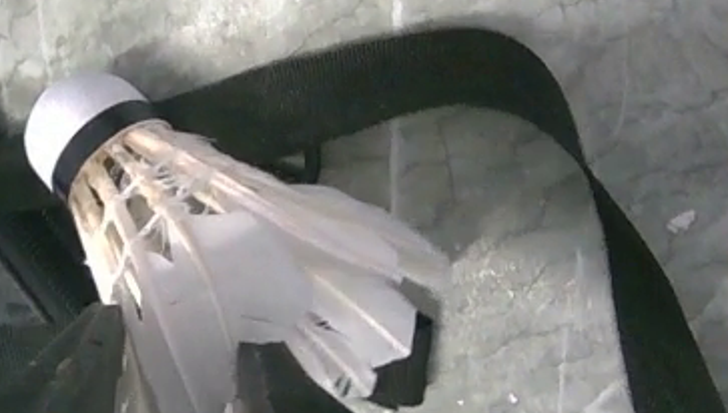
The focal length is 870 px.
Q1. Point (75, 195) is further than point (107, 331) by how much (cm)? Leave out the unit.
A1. 2.8

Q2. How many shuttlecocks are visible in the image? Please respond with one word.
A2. One

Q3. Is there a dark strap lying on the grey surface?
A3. Yes, there is.

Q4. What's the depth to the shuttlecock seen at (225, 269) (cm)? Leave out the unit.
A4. 13.6

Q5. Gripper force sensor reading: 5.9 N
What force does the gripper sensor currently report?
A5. 5.9 N

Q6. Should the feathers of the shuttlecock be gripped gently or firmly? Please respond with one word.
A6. Gently

